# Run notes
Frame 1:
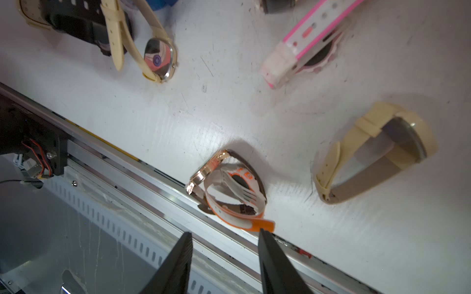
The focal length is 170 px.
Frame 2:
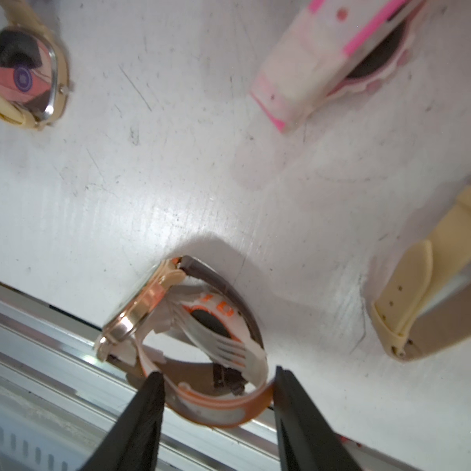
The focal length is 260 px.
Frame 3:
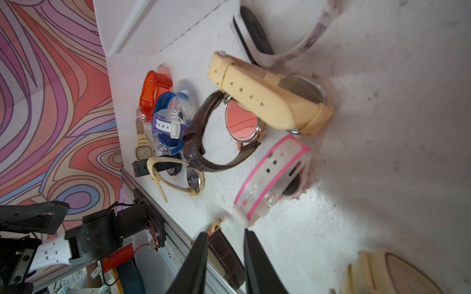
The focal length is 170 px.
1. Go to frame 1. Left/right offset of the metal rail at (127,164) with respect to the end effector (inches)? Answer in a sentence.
Relative to the jaws, the side-to-side position of the metal rail at (127,164) is 5.3 inches left.
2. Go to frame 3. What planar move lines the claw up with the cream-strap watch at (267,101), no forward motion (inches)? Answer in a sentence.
Aiming the tool tip at the cream-strap watch at (267,101) without moving forward requires 0.7 inches right and 2.7 inches up.
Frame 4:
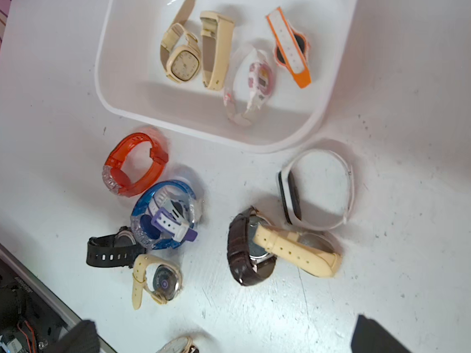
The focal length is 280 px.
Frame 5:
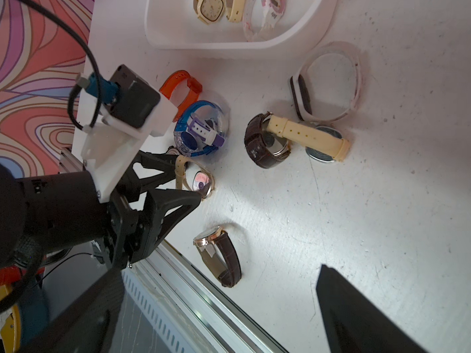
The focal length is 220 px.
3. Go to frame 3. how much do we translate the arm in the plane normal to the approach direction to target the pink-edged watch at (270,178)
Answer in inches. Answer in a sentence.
Centering the claw on the pink-edged watch at (270,178) means moving it 1.0 inches right and 1.1 inches up.
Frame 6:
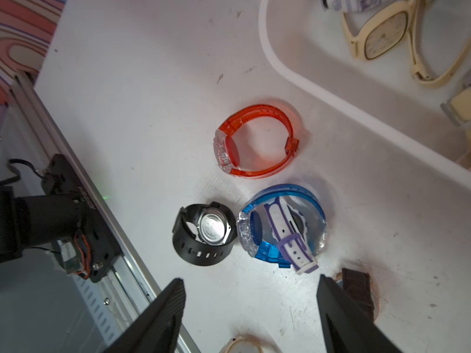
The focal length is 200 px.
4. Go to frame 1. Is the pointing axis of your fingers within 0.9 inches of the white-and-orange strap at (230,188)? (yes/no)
yes
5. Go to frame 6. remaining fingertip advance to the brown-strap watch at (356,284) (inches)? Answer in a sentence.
Only counting the approach direction, the brown-strap watch at (356,284) is forward of the fingertip plane by 1.5 inches.
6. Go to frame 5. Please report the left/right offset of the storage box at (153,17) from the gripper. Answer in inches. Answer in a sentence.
Measured sideways from the fingers, the position of the storage box at (153,17) is 4.3 inches left.
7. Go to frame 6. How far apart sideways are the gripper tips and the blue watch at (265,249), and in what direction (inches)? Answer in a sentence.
The lateral offset of the blue watch at (265,249) from the gripper fingertips is 0.3 inches right.
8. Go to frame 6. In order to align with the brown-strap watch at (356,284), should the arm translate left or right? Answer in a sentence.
Relative to the gripper, the brown-strap watch at (356,284) is on the right.
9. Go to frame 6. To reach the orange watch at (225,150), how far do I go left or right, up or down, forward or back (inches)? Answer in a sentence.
For the jaws to reach the orange watch at (225,150), they need to travel 1.1 inches left, 1.1 inches up and 4.2 inches forward.
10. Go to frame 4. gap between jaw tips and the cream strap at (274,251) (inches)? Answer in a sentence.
From the end effector fingertips to the cream strap at (274,251) it is 5.0 inches.
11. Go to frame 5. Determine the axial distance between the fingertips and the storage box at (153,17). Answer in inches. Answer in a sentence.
The axial distance from the jaws to the storage box at (153,17) is 12.4 inches.
